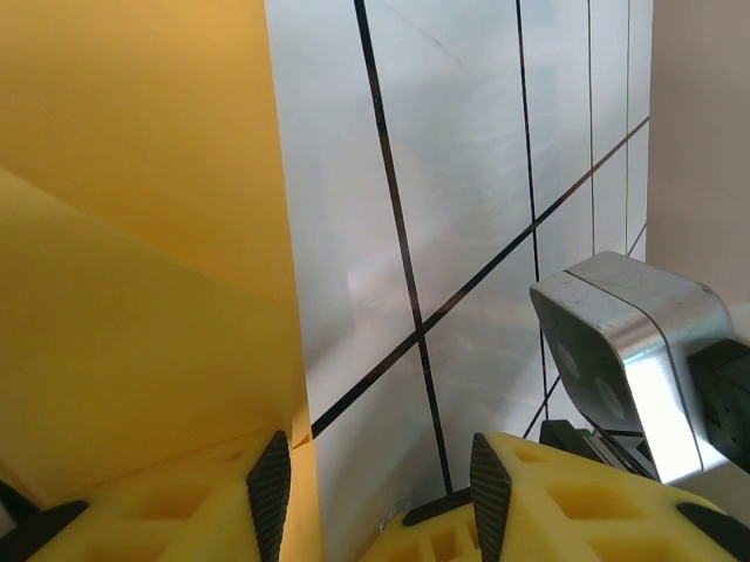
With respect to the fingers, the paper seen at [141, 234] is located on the left.
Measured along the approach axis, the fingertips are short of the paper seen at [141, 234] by 1 centimeter.
